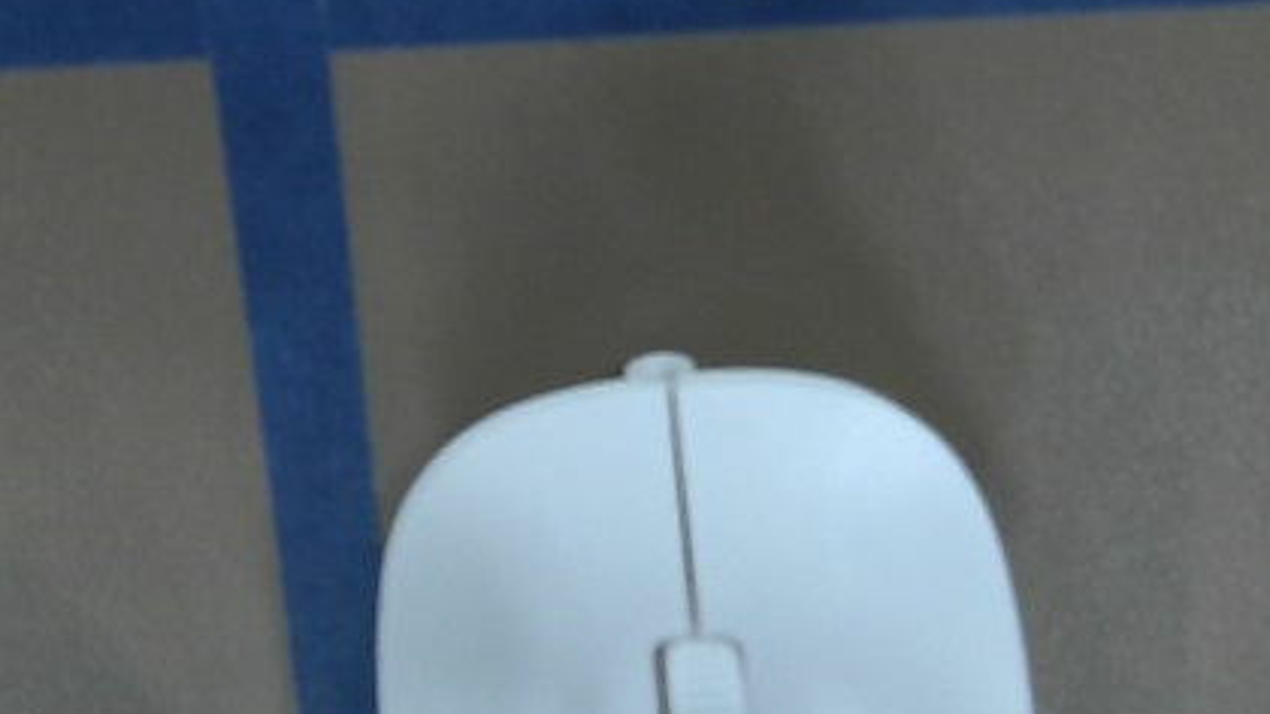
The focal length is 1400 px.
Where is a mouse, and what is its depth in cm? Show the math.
Location: (709, 694)
Opposite edges: (376, 650), (1023, 650)
Span in the image = 1023 - 376 = 647 px
True span ~ 5.7 cm
Distance from the camera = focal length * true span / span in the image = 1400 * 5.7 / 647 = 12.3 cm
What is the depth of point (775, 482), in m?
0.12
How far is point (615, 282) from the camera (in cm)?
12.9
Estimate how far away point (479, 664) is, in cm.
12.3
